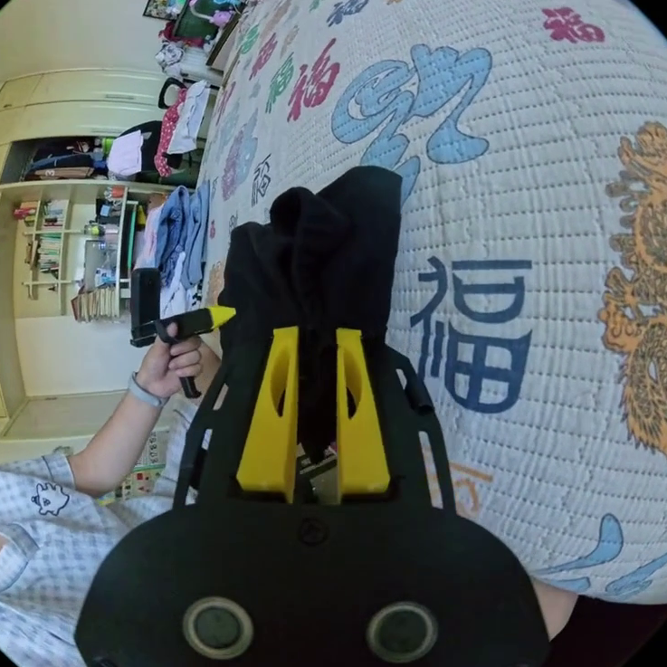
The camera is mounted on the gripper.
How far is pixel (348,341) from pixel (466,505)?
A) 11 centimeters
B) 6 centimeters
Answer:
A) 11 centimeters
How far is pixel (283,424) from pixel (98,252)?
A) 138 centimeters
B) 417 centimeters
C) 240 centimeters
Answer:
C) 240 centimeters
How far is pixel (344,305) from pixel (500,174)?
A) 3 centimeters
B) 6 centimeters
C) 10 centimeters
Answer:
C) 10 centimeters
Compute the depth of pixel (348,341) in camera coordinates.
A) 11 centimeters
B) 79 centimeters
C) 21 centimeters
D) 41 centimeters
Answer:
A) 11 centimeters
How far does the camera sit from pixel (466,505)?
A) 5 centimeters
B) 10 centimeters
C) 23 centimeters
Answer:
B) 10 centimeters
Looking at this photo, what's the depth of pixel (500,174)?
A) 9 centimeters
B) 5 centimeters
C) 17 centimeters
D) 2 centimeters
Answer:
A) 9 centimeters
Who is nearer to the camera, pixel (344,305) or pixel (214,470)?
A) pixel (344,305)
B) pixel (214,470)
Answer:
B) pixel (214,470)
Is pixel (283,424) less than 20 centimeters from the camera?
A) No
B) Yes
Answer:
B) Yes
